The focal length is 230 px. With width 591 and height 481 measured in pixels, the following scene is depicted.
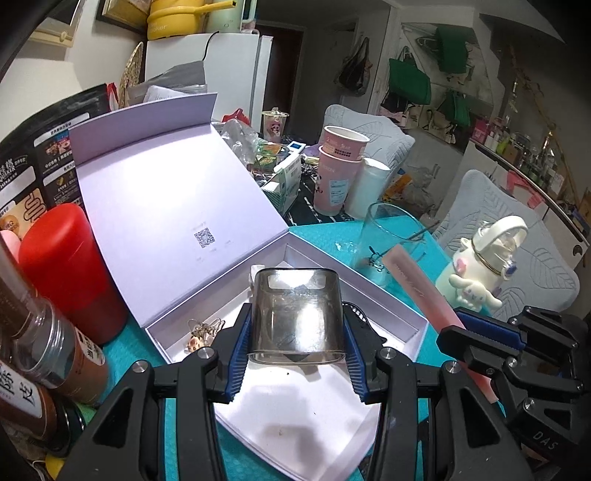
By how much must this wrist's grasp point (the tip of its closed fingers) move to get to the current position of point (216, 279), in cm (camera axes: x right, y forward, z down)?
(-8.3, 10.2, -0.4)

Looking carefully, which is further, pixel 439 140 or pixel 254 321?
pixel 439 140

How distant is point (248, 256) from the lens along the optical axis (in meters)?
0.263

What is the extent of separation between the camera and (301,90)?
2.857 metres

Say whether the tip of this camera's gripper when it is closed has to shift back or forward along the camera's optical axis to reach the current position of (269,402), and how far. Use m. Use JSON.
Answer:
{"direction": "forward", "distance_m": 0.062}

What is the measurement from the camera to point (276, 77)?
287.6 cm

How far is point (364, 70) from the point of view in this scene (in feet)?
5.037

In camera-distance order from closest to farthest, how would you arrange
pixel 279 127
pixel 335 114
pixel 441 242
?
pixel 441 242, pixel 279 127, pixel 335 114

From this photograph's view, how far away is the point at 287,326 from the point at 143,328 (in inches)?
6.54

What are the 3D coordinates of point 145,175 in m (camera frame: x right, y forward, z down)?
(-0.180, 0.221, -0.091)

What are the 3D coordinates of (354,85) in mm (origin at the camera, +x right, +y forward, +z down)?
(558, 1639, -1522)

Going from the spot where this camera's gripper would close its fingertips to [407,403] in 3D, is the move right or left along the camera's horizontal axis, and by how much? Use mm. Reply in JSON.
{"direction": "right", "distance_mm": 34}

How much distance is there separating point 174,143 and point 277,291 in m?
0.278

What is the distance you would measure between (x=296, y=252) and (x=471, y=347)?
0.839ft

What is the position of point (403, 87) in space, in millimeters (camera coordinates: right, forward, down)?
(875, 1319, -1309)

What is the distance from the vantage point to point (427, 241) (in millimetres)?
449

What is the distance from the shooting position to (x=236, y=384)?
0.243 ft

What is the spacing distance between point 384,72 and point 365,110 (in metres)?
0.430

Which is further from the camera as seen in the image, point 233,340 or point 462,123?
point 462,123

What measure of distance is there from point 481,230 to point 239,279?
348 millimetres

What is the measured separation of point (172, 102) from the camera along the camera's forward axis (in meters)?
0.225

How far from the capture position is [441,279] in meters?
0.318

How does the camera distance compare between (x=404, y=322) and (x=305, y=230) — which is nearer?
(x=404, y=322)

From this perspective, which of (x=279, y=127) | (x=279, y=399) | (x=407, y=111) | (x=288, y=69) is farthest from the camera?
(x=288, y=69)

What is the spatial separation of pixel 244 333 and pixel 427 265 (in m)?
0.416

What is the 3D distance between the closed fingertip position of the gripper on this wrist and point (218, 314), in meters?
0.164

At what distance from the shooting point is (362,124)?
0.687 meters
